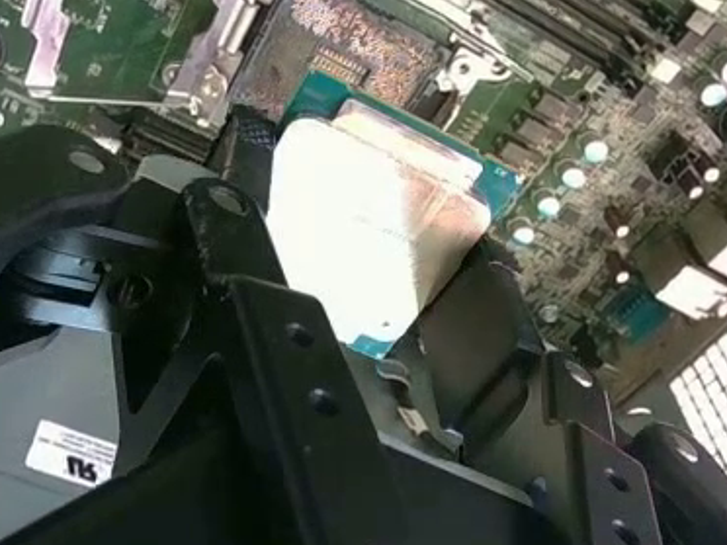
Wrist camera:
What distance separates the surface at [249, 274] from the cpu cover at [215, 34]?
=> About 173 millimetres, straight-line.
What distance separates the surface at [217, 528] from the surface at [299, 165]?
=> About 78 millimetres, straight-line.
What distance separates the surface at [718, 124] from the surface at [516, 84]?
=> About 73 millimetres, straight-line.
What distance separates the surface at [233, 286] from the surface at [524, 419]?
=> About 50 millimetres, straight-line.
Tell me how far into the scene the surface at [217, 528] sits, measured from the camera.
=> 69 millimetres or so.
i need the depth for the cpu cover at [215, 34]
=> Looks like 247 millimetres.
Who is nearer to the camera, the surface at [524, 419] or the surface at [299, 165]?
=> Looks like the surface at [524, 419].
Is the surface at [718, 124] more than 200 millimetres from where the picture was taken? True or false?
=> True
